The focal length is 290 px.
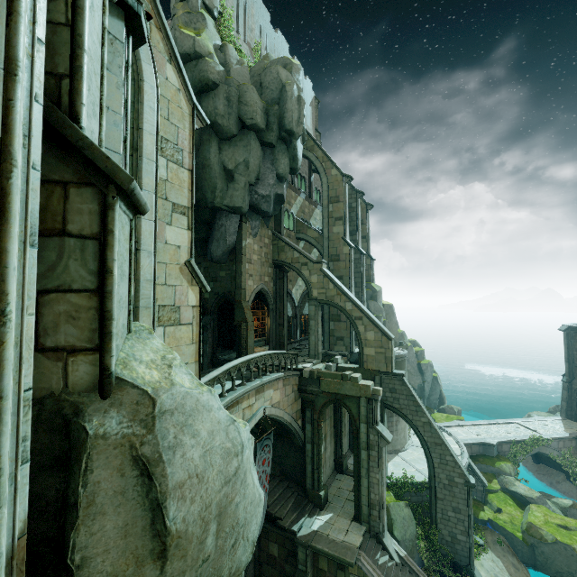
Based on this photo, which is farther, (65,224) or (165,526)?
(65,224)

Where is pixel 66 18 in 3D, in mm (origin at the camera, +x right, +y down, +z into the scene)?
(-1923, -2336, 2496)

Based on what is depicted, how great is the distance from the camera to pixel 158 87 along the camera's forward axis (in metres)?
8.99

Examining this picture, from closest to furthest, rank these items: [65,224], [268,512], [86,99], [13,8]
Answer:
1. [13,8]
2. [65,224]
3. [86,99]
4. [268,512]

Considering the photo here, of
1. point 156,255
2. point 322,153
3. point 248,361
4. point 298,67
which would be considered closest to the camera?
point 156,255

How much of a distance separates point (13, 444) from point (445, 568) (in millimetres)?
24169

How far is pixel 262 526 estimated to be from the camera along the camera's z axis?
16234 millimetres

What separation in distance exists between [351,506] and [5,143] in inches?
862

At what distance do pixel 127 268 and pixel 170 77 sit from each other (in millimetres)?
9625

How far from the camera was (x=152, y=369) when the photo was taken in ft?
9.00

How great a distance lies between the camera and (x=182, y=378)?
112 inches

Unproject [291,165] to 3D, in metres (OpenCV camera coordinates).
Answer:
(0.24, -9.42, 22.09)

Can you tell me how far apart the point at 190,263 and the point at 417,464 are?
2299 cm

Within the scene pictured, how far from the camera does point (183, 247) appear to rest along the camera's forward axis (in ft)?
32.1

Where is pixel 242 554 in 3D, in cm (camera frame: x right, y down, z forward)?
(-47, 273, 297)

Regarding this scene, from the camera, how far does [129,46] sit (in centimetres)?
390

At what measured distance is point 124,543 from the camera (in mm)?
2143

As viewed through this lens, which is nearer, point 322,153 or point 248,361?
point 248,361

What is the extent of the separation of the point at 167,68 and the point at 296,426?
1817 cm

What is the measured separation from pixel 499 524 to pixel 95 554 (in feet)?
91.7

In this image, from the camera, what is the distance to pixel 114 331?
248cm

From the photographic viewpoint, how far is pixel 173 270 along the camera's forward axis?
941cm

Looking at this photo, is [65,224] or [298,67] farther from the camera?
[298,67]
